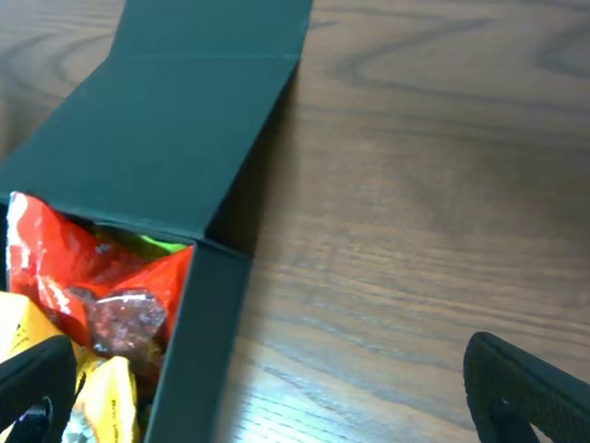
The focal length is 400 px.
<question>Next, the distance between the surface at (82, 409) and the surface at (514, 233).</question>
<answer>0.271 meters</answer>
<question>Can you measure the surface at (434, 383) to the surface at (440, 304)?</question>
<answer>0.047 meters</answer>
<question>I need to know: is the surface at (434, 383) nearer the camera than the surface at (493, 367) is?</question>
<answer>No</answer>
